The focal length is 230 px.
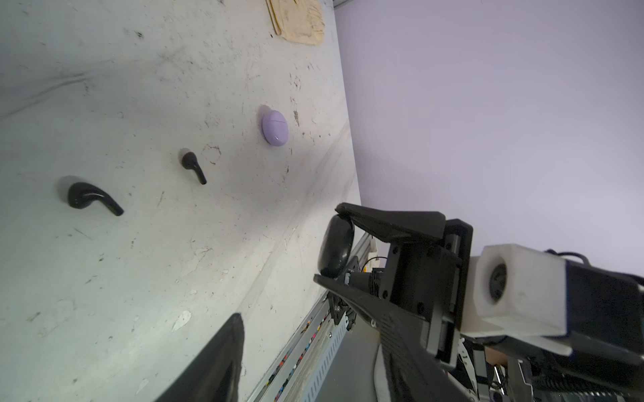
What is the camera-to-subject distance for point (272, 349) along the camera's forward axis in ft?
1.001

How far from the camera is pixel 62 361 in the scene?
0.457ft

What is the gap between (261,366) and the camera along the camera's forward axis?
285 mm

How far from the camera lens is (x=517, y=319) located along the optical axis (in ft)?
0.310

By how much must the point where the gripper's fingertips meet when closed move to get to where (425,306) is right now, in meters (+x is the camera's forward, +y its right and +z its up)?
(0.069, 0.080, -0.023)

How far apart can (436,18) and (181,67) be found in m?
0.723

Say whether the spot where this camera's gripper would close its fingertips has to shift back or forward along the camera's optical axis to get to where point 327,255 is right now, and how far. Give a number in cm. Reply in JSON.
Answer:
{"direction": "forward", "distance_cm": 7.2}

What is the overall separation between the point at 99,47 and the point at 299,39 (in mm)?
367

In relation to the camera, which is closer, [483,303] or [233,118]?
[483,303]

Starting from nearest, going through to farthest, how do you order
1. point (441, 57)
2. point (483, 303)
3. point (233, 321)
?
point (233, 321)
point (483, 303)
point (441, 57)

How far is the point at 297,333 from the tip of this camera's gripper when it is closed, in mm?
307

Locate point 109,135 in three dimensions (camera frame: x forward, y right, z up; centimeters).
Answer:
(17.1, -15.6, 4.4)

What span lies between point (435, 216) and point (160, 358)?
0.808 feet

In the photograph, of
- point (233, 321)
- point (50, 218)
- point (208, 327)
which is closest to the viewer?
point (233, 321)

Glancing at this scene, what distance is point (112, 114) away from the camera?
173 mm

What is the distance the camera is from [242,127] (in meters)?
0.296

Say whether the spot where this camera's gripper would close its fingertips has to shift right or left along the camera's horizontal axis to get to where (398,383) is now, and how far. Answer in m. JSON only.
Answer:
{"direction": "right", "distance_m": 0.031}

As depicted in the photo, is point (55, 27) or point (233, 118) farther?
point (233, 118)

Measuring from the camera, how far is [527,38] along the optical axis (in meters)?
0.567

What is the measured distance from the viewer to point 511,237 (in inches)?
25.70

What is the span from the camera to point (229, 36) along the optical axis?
0.956 ft

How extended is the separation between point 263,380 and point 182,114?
0.310 metres

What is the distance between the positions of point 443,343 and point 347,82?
775mm

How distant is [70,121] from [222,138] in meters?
0.128

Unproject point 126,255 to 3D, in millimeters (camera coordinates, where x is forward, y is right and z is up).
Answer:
(173, -145, -41)

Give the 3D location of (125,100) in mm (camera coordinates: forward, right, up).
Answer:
(182, -153, 73)

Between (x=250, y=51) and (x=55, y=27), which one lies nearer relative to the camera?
(x=55, y=27)
